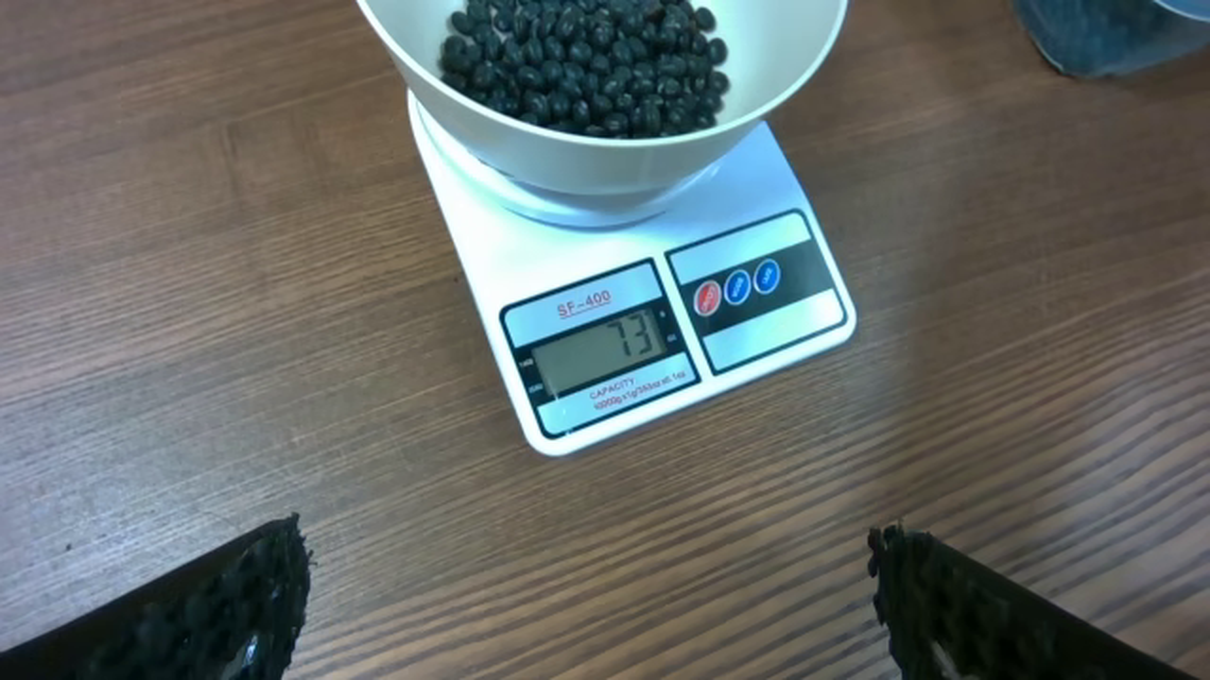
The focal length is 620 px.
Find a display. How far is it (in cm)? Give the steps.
Location: (619, 342)
Endpoints: (541, 373), (659, 327)
Apparent size = √((659 - 541)² + (373 - 327)²) = 127 px
Real size ≈ 5.1 cm
Distance from the camera = focal length × real size / apparent size = 620 × 5.1 / 127 = 24.9 cm
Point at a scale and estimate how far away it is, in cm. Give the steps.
Location: (662, 293)
Endpoints: (469, 283), (785, 162)
Apparent size = √((785 - 469)² + (283 - 162)²) = 338 px
Real size ≈ 15.0 cm
Distance from the camera = focal length × real size / apparent size = 620 × 15.0 / 338 = 27.5 cm
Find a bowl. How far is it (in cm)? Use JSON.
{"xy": [779, 31], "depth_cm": 23.6}
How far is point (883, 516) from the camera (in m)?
0.260
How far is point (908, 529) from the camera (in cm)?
25.9
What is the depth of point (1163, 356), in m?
0.299
